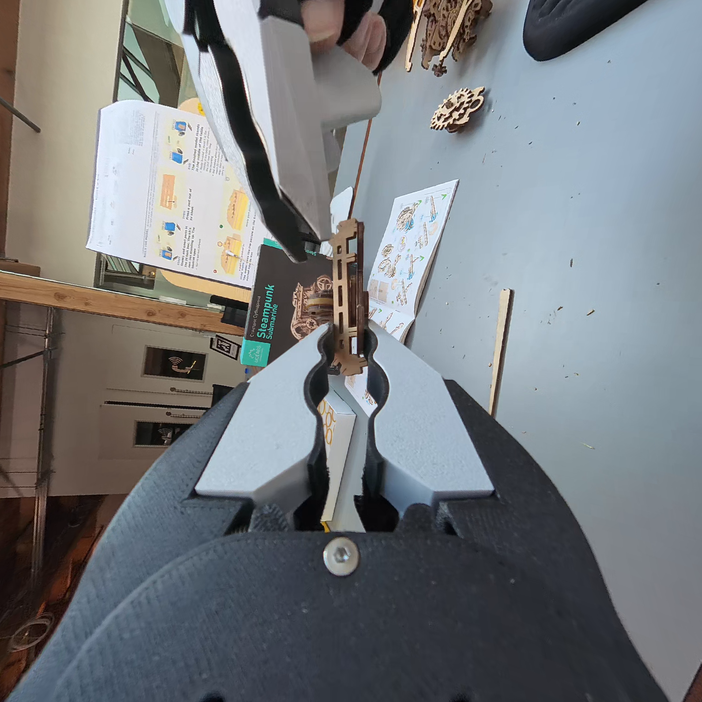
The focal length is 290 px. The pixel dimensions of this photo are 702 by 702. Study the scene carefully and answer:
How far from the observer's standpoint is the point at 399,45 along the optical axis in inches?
6.14

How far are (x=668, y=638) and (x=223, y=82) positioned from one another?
0.315 meters

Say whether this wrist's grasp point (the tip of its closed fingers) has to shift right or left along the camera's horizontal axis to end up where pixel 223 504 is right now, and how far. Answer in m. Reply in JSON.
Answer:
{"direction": "left", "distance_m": 0.026}

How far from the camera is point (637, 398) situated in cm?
15.6

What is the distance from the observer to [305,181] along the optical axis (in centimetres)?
10.8

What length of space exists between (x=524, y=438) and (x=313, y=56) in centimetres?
24.1

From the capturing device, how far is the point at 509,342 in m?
0.230

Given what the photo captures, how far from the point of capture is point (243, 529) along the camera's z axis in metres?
0.062

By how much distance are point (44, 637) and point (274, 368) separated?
698.2 centimetres

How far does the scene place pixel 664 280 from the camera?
0.153 metres

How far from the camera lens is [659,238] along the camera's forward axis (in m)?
0.157

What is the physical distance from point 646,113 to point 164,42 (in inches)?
201.35

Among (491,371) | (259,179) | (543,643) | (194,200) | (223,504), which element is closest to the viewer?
(543,643)

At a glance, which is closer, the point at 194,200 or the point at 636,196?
the point at 636,196

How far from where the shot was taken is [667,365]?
0.482 ft

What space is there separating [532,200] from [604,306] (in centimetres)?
10.5

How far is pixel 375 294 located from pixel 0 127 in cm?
465.0

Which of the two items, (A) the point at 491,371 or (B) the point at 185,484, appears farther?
(A) the point at 491,371

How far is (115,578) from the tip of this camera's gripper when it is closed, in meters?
0.122

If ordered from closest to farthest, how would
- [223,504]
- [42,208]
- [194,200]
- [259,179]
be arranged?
[223,504]
[259,179]
[194,200]
[42,208]

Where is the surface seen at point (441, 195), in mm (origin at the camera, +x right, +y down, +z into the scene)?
(103, -177, 336)

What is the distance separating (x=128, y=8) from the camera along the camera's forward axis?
3.106 meters

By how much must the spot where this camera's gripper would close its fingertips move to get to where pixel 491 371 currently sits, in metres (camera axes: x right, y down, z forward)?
(0.116, 0.031, 0.088)

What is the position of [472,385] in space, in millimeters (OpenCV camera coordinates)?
(106, 30, 257)

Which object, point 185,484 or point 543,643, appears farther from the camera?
point 185,484

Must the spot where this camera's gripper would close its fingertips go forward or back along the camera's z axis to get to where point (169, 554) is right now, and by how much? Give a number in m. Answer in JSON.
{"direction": "back", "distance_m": 0.099}

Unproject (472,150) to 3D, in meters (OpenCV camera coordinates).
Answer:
(0.124, -0.205, 0.301)
